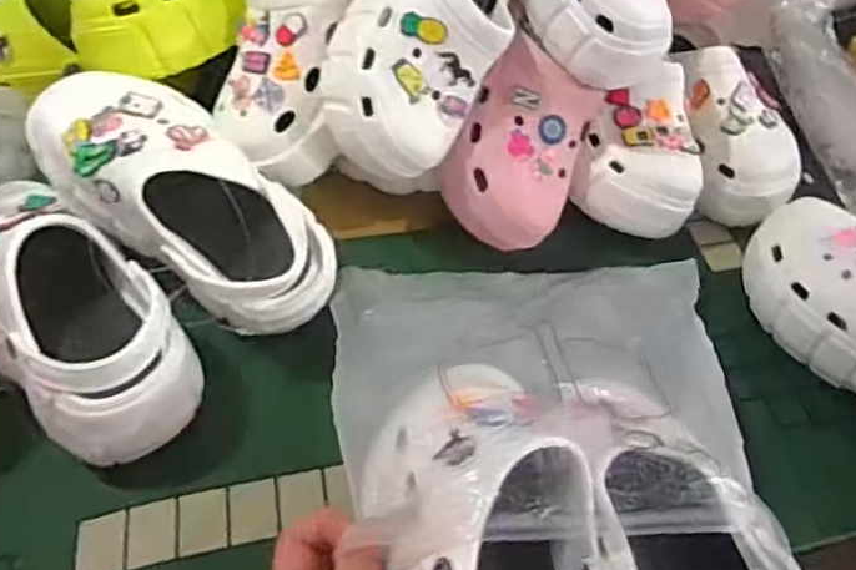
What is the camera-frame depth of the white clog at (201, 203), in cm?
58.6
